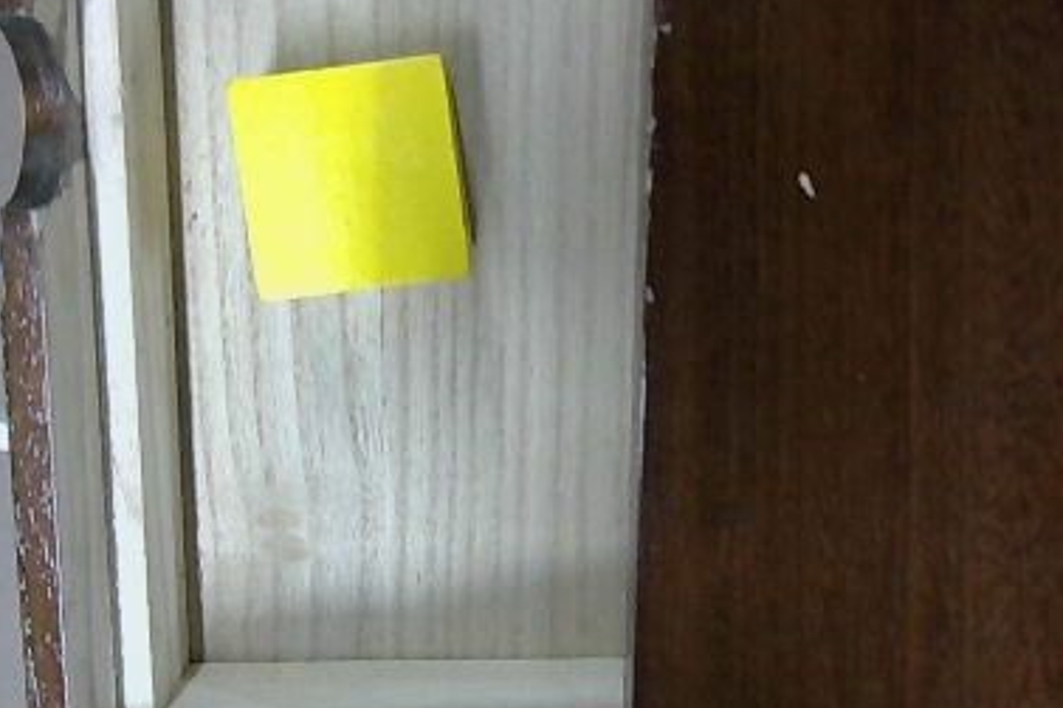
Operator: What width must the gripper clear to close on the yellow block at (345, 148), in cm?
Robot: 4.9 cm.
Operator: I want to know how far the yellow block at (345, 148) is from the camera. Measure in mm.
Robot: 292 mm.
